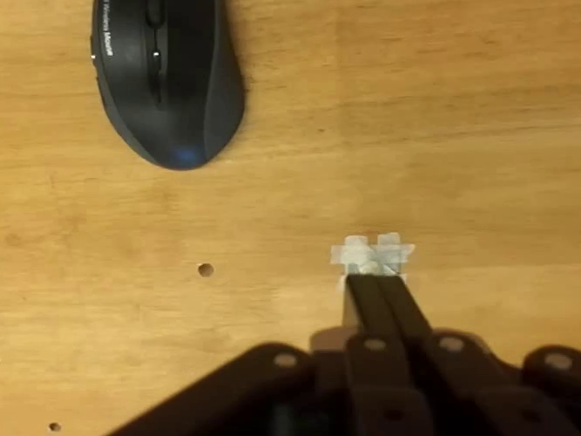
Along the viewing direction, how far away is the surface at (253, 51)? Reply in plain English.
The camera is 32.2 cm from the surface at (253, 51).
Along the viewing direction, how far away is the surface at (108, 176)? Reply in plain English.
The camera is 35.1 cm from the surface at (108, 176).
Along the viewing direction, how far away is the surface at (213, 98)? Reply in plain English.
The camera is 29.5 cm from the surface at (213, 98).
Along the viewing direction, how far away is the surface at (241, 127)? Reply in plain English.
The camera is 34.1 cm from the surface at (241, 127).
